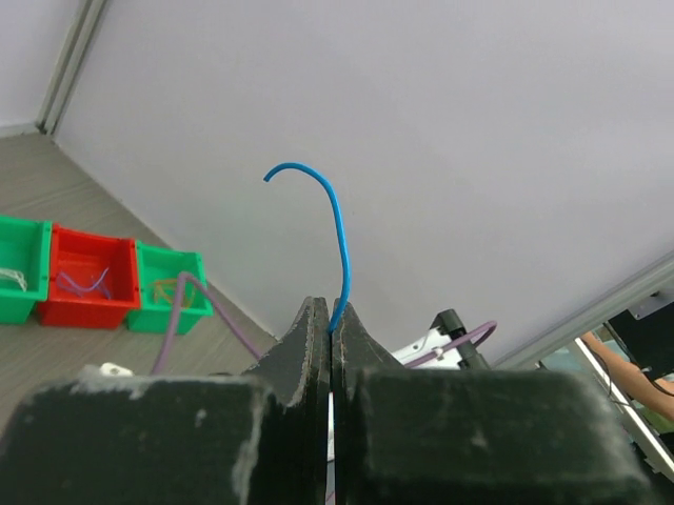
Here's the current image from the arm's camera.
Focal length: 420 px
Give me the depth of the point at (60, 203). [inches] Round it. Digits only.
29
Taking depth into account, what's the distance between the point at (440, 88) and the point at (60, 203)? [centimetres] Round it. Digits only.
69
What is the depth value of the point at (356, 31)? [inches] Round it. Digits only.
25
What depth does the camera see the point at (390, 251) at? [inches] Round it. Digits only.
31
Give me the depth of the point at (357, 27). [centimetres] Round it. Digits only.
64
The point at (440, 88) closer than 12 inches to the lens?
no
